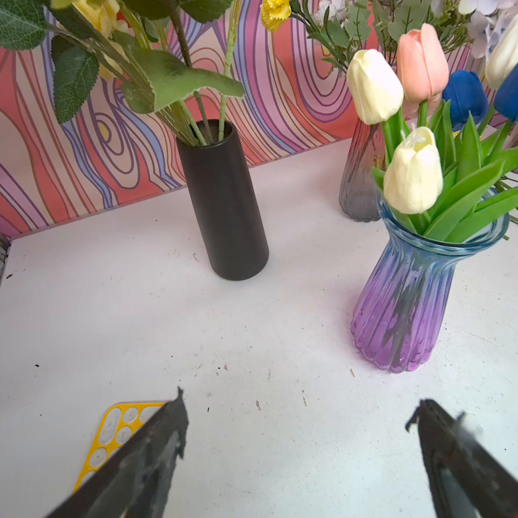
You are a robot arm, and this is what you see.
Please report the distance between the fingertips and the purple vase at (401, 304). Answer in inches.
8.5 inches.
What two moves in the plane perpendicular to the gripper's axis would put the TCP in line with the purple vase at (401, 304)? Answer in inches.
Right by 4.0 inches, down by 3.3 inches.
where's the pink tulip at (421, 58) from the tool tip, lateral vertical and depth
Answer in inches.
Right by 3.3 inches, up by 4.4 inches, forward by 6.7 inches.
